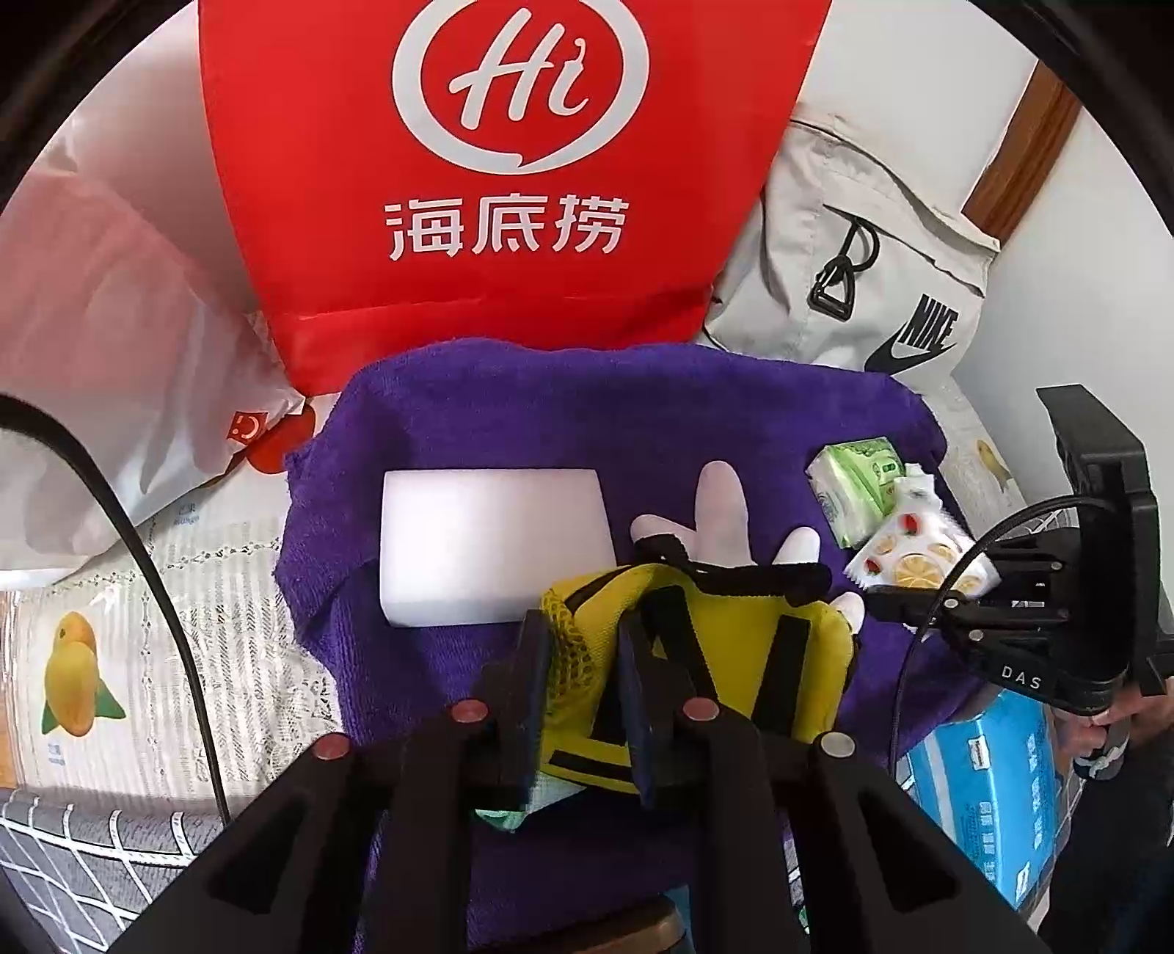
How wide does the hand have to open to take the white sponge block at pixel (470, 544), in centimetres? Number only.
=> 5.2
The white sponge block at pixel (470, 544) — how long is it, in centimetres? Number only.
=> 7.7
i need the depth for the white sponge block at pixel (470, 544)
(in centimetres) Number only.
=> 14.1
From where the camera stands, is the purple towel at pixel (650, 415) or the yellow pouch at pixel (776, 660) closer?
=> yellow pouch
